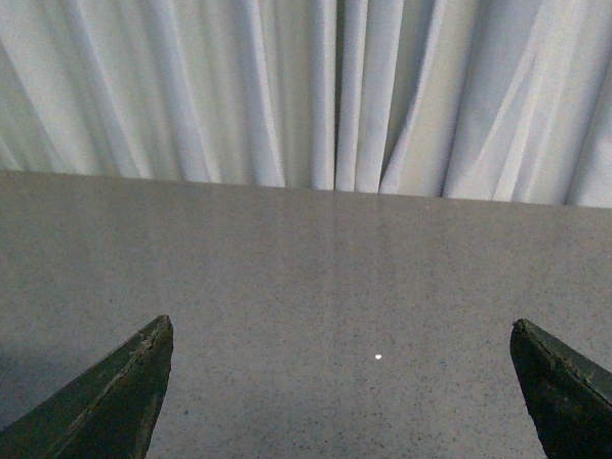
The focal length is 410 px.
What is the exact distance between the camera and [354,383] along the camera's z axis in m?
0.353

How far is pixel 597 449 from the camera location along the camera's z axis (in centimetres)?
7.2

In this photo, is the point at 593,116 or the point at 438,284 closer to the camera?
the point at 438,284

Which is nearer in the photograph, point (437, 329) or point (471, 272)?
point (437, 329)

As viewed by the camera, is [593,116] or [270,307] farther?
[593,116]

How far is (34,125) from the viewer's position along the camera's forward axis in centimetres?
75.5

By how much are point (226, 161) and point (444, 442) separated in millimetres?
562

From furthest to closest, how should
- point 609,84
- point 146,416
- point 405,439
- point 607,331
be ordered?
1. point 609,84
2. point 607,331
3. point 405,439
4. point 146,416

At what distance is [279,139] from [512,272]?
15.63 inches

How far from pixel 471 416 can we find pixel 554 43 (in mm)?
439

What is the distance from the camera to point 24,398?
1.157 ft

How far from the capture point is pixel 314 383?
354 mm

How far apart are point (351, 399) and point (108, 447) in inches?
11.66

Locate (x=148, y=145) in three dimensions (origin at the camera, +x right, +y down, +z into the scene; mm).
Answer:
(-286, -151, 742)

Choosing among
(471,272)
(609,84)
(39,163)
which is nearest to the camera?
(471,272)

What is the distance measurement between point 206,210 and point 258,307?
25.7 centimetres

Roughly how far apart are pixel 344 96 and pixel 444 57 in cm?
13.9

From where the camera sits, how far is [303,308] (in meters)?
0.440

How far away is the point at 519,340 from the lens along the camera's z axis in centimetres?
9.4

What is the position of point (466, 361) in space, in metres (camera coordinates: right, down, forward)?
(0.147, 0.121, 0.368)

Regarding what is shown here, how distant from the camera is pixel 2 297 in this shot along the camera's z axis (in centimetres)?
47.0

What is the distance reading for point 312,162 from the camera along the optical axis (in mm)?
675

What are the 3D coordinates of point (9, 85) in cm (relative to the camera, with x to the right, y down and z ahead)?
(-51.9, -25.3, 71.8)
